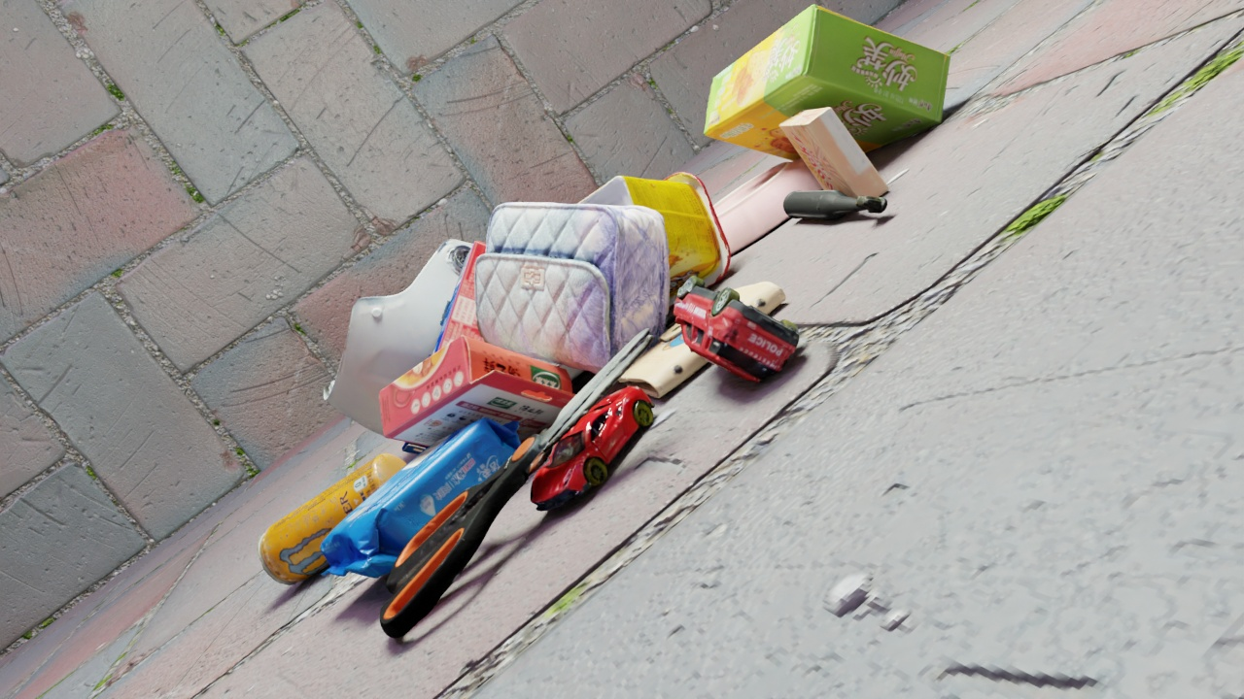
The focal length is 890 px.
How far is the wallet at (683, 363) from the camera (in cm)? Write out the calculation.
Opposite edges: (638, 386), (769, 281)
Actual size parallel to the image plane ~ 12.0 cm
Apparent size = sqrt((769 - 638)**2 + (386 - 281)**2) = 168 px
Depth = focal length * actual size / apparent size = 890 * 12.0 / 168 = 63.6 cm
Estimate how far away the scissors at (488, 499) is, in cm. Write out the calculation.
Opposite edges: (649, 329), (392, 639)
Actual size parallel to the image plane ~ 23.0 cm
Apparent size = sqrt((649 - 392)**2 + (639 - 329)**2) = 403 px
Depth = focal length * actual size / apparent size = 890 * 23.0 / 403 = 50.8 cm
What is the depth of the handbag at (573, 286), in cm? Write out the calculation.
Opposite edges: (475, 286), (670, 286)
Actual size parallel to the image plane ~ 16.1 cm
Apparent size = 670 - 475 = 195 px
Depth = focal length * actual size / apparent size = 890 * 16.1 / 195 = 73.5 cm
